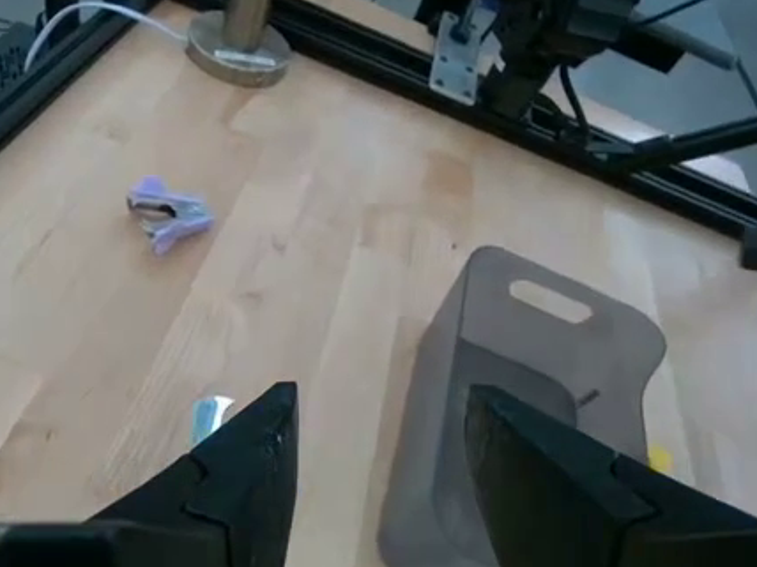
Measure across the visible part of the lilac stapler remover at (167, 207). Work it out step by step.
True size ≈ 4.6 cm
Edge pixels: (150, 176), (183, 235)
Size in the image = sqrt((183 - 150)^2 + (235 - 176)^2) = 68 px
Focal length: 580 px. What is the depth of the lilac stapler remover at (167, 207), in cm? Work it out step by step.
Depth = focal length * true size / size in the image = 580 * 4.6 / 68 = 39.2 cm
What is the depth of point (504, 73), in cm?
57.3
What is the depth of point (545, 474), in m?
0.075
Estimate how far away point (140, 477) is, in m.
0.293
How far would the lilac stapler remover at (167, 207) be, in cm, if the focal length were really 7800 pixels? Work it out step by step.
Depth = focal length * true size / size in the image = 7800 * 4.6 / 68 = 527.6 cm
